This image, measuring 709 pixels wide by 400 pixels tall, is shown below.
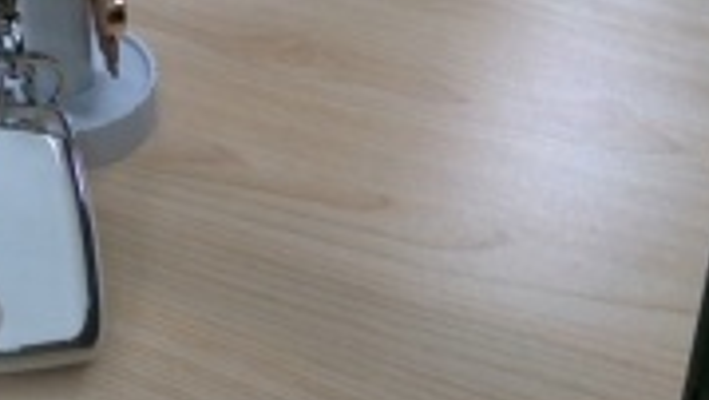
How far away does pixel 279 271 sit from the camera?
22.6 centimetres

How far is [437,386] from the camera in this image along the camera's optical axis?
20.9cm

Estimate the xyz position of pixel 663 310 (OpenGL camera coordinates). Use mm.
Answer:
(78, -29, -239)

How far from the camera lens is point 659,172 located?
280mm

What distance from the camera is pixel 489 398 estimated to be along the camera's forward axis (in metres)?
0.209

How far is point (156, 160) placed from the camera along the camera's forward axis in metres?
0.249

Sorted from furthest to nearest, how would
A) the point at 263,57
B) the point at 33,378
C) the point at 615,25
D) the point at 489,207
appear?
the point at 615,25, the point at 263,57, the point at 489,207, the point at 33,378

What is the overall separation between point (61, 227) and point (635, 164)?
177 millimetres

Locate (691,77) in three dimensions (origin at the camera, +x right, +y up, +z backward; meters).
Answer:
(0.114, 0.042, -0.321)

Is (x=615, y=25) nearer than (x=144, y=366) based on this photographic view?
No

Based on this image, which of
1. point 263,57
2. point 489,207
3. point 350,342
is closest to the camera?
point 350,342

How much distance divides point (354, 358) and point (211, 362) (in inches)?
1.36

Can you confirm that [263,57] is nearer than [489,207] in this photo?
No

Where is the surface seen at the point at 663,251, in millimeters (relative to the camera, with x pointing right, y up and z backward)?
(84, -14, -255)

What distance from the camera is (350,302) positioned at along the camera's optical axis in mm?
223

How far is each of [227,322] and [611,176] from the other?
130 mm

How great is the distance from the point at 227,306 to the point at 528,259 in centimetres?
8.4

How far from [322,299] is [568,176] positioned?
0.093m

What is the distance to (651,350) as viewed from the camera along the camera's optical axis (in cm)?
22.9

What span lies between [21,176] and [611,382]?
0.493 ft

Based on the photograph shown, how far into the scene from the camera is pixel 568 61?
31.7cm

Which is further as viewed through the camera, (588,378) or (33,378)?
(588,378)

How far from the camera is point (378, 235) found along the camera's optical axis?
0.242 meters
